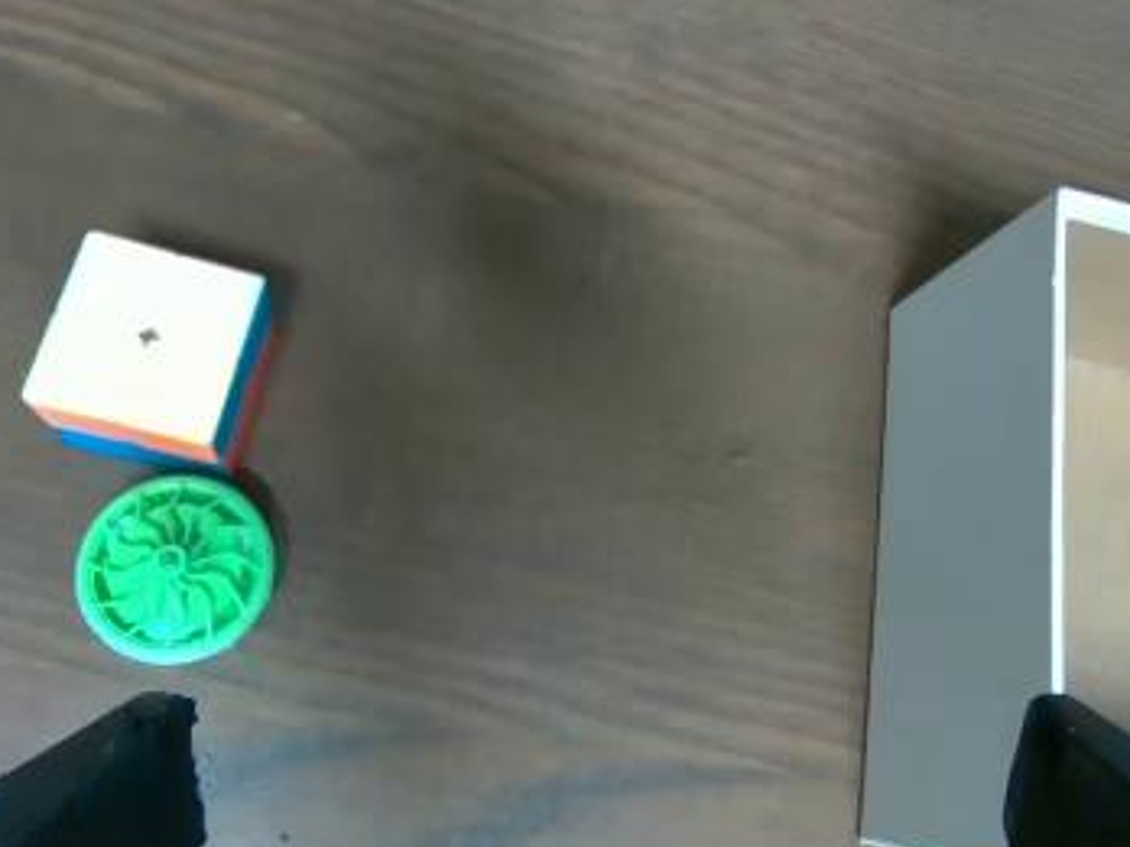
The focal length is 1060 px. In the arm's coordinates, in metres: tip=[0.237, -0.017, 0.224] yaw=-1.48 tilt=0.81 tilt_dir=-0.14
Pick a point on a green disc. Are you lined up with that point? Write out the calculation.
Green disc: pixel (176, 566)
Spot straight below the gripper: (394, 739)
Offset right in the picture ≈ -0.064 m
Offset up in the picture ≈ 0.044 m
Picture right, in the arm's axes = (cos(yaw), sin(yaw)) = (cos(-1.48), sin(-1.48)) = (0.091, -0.996)
Picture up, in the arm's axes = (-sin(yaw), cos(yaw)) = (0.996, 0.091)
Move = offset right × picture right + offset up × picture up = -0.064 × (0.091, -0.996) + 0.044 × (0.996, 0.091) = (0.038, 0.068) m
Goal = tip + move = (0.237, -0.017) + (0.038, 0.068) = (0.275, 0.051) m
Length of the move = √(0.038² + 0.068²) = 0.078 m
Lined up (within 0.02 m)? 0.078 ≥ 0.02, so no
